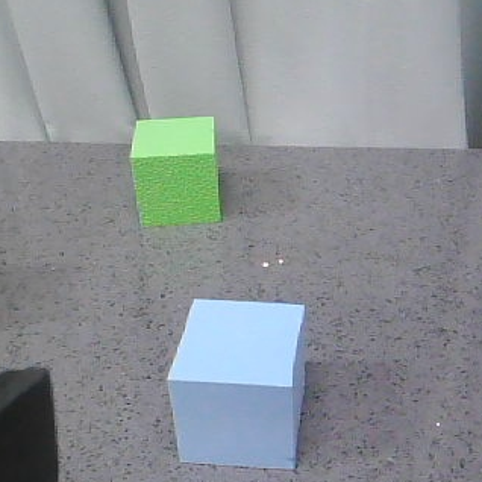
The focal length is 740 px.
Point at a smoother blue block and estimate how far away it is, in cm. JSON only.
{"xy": [237, 379], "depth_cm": 35.1}
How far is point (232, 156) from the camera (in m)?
0.66
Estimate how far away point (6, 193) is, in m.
0.61
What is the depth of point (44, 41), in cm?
62.3
